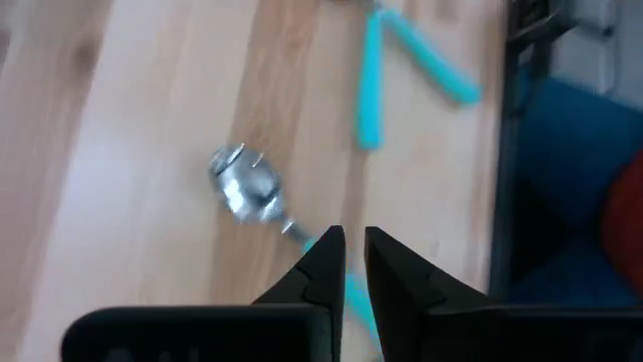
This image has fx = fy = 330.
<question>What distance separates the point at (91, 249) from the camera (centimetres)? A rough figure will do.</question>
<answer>about 19 cm</answer>
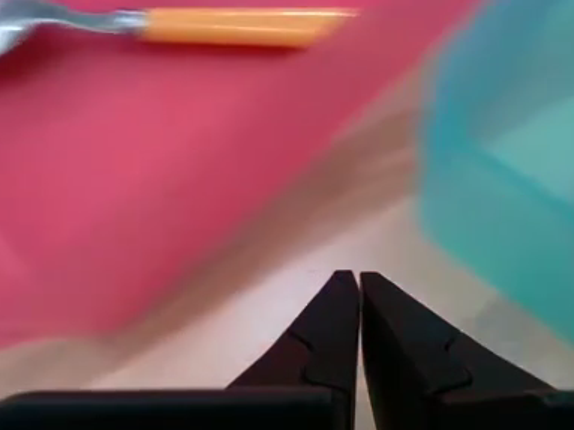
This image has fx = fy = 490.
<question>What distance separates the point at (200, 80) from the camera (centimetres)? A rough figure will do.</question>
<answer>about 18 cm</answer>
